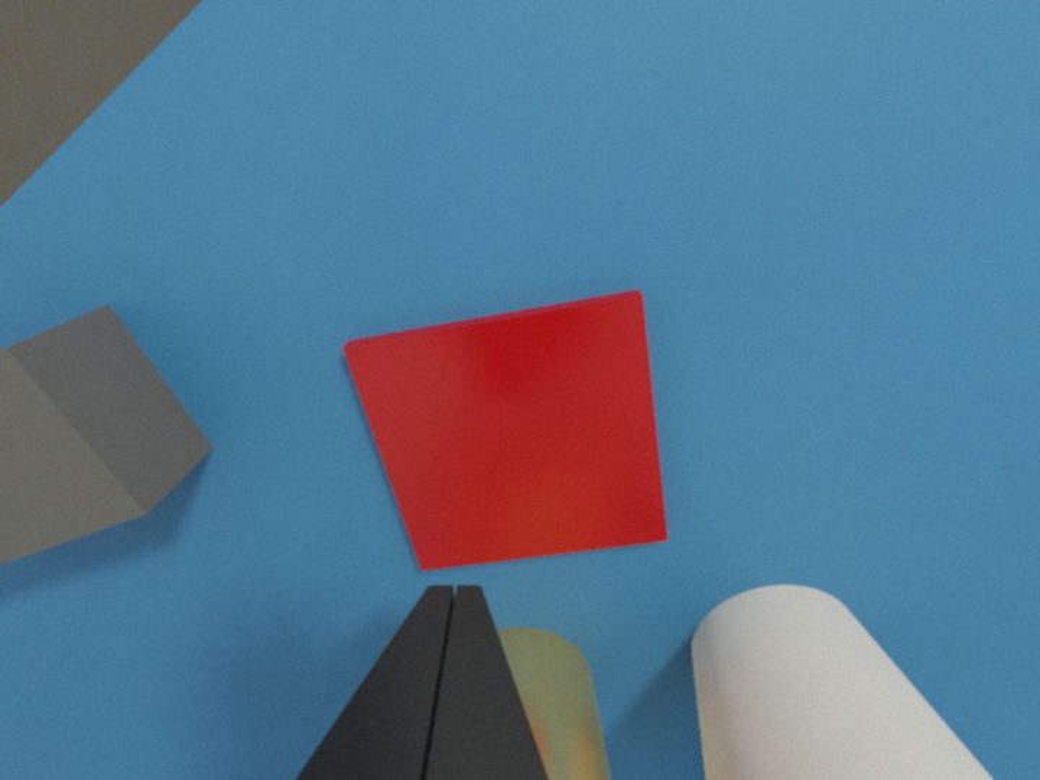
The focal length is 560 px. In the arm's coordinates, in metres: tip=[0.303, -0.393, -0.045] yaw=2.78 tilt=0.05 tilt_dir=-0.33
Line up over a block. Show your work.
Block: at (85, 434)
Where the gripper would land: (479, 464)
Error right in the picture ~ -0.083 m
Error up in the picture ~ 0.019 m
Picture right, in the arm's axes = (cos(yaw), sin(yaw)) = (cos(2.78), sin(2.78)) = (-0.935, 0.354)
Picture up, in the arm's axes = (-sin(yaw), cos(yaw)) = (-0.354, -0.935)
Move = error right * picture right + error up * picture up = -0.083 * (-0.935, 0.354) + 0.019 * (-0.354, -0.935) = (0.071, -0.047) m
Target = tip + move = (0.303, -0.393) + (0.071, -0.047) = (0.374, -0.440) m
Distance to move = sqrt(0.071**2 + (-0.047)**2) = 0.085 m
Lined up before moving (within 0.02 m)? 0.085 >= 0.02, so no
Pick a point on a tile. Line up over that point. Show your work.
Tile: at (517, 431)
Where the gripper would land: (479, 464)
Error right in the picture ~ 0.010 m
Error up in the picture ~ 0.010 m
Picture right, in the arm's axes = (cos(yaw), sin(yaw)) = (cos(2.78), sin(2.78)) = (-0.935, 0.354)
Picture up, in the arm's axes = (-sin(yaw), cos(yaw)) = (-0.354, -0.935)
Move = error right * picture right + error up * picture up = 0.010 * (-0.935, 0.354) + 0.010 * (-0.354, -0.935) = (-0.013, -0.006) m
Target = tip + move = (0.303, -0.393) + (-0.013, -0.006) = (0.290, -0.399) m
Distance to move = sqrt((-0.013)**2 + (-0.006)**2) = 0.014 m
Lined up before moving (within 0.02 m)? 0.014 < 0.02, so yes
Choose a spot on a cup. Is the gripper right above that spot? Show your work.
Cup: at (812, 696)
Where the gripper would land: (479, 464)
Error right in the picture ~ 0.082 m
Error up in the picture ~ -0.039 m
Picture right, in the arm's axes = (cos(yaw), sin(yaw)) = (cos(2.78), sin(2.78)) = (-0.935, 0.354)
Picture up, in the arm's axes = (-sin(yaw), cos(yaw)) = (-0.354, -0.935)
Move = error right * picture right + error up * picture up = 0.082 * (-0.935, 0.354) + (-0.039) * (-0.354, -0.935) = (-0.063, 0.065) m
Target = tip + move = (0.303, -0.393) + (-0.063, 0.065) = (0.240, -0.328) m
Distance to move = sqrt((-0.063)**2 + 0.065**2) = 0.091 m
Lined up (within 0.02 m)? 0.091 >= 0.02, so no
